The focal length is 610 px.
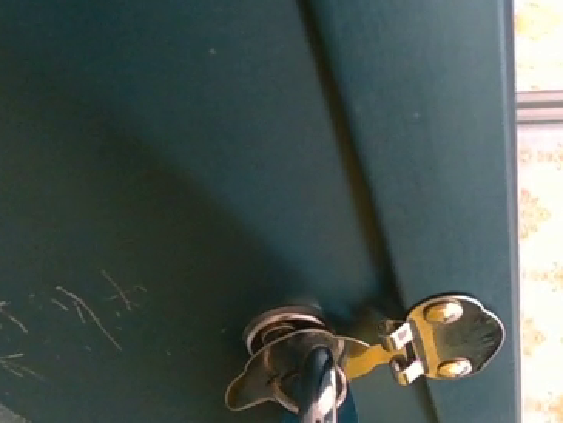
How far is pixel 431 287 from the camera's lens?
0.236 ft

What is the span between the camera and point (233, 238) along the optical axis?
6.8cm

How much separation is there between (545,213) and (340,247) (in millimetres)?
673

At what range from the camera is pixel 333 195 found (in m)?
0.063

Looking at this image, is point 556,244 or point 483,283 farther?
point 556,244

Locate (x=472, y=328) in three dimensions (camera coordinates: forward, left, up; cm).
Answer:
(7.6, -2.5, -1.5)

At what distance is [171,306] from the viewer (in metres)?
0.078

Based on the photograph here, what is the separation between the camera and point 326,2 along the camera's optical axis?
0.045 metres

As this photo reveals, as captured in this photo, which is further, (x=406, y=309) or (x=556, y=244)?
(x=556, y=244)

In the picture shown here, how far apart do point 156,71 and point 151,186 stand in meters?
0.014

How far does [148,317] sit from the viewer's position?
8.0 centimetres

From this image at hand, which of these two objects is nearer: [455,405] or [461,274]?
[461,274]

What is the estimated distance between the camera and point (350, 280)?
0.073m

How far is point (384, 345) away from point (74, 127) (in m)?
0.048

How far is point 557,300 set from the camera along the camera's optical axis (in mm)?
637

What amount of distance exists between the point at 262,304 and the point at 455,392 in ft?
0.130

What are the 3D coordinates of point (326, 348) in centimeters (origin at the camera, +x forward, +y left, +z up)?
(7.8, -0.6, -1.8)

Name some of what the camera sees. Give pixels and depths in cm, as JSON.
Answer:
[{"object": "hasp", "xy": [443, 335], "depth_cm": 7.8}, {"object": "padlock", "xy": [313, 417], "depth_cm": 7.0}]
